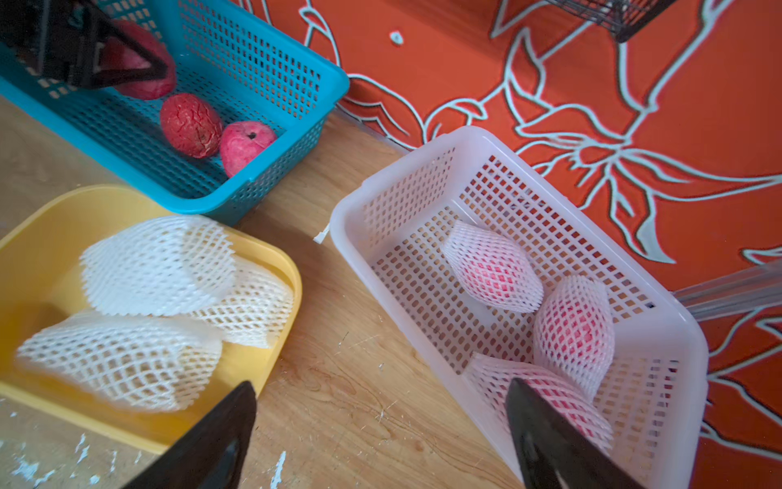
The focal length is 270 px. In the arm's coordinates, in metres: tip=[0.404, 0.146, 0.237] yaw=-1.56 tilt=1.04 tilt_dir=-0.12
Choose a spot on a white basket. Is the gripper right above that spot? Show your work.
White basket: at (397, 168)
Where the gripper would land: (336, 412)
Error right in the picture ≈ 0.037 m
Error up in the picture ≈ 0.213 m
Picture right, in the arm's axes = (cos(yaw), sin(yaw)) = (cos(-1.56), sin(-1.56)) = (0.011, -1.000)
Picture up, in the arm's axes = (-sin(yaw), cos(yaw)) = (1.000, 0.011)
Move = error right × picture right + error up × picture up = 0.037 × (0.011, -1.000) + 0.213 × (1.000, 0.011) = (0.213, -0.035) m
Target = tip + move = (0.404, 0.146) + (0.213, -0.035) = (0.617, 0.111) m
Length of the move = √(0.213² + (-0.035)²) = 0.216 m
Lined up (within 0.02 m)? 0.216 ≥ 0.02, so no
